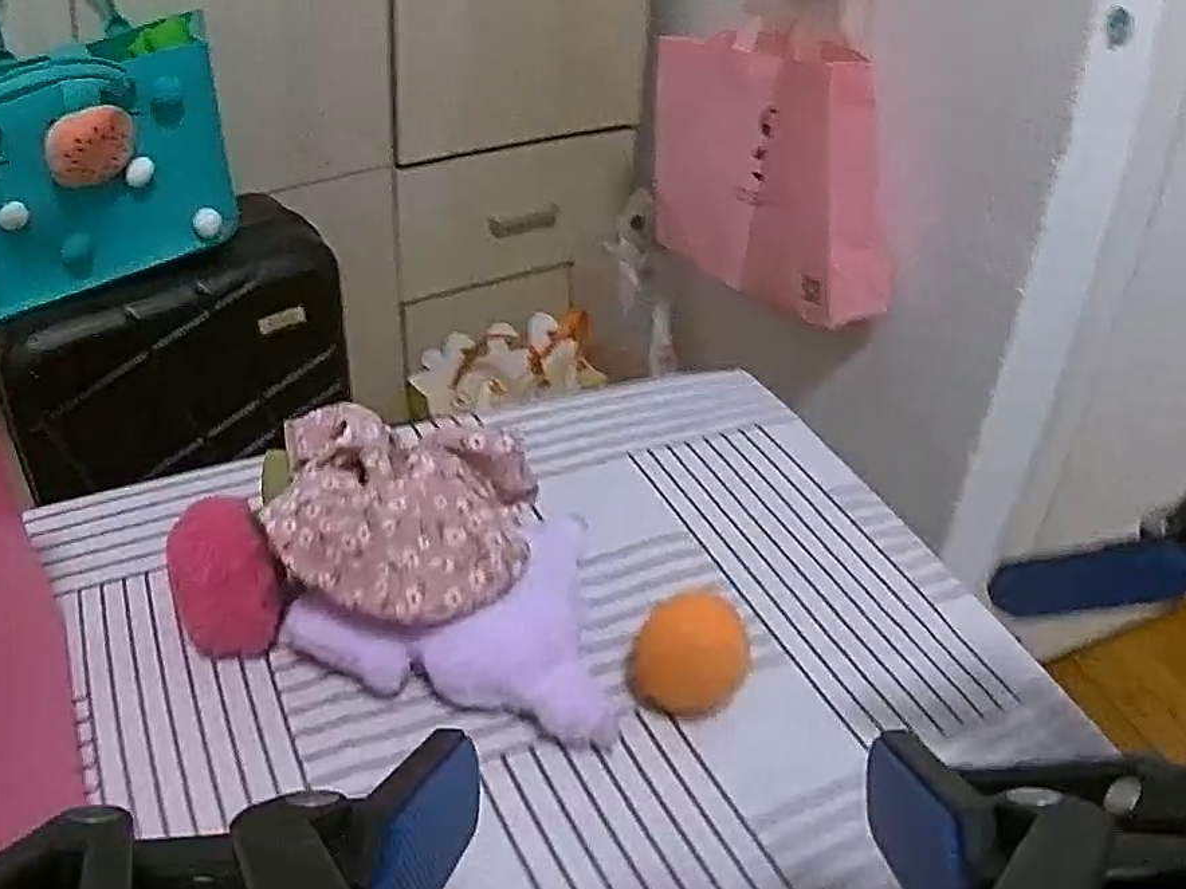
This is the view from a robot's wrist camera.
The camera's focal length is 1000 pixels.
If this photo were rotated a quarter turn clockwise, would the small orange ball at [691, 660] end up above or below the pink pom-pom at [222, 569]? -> below
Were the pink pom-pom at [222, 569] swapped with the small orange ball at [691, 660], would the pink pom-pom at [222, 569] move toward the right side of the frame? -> yes
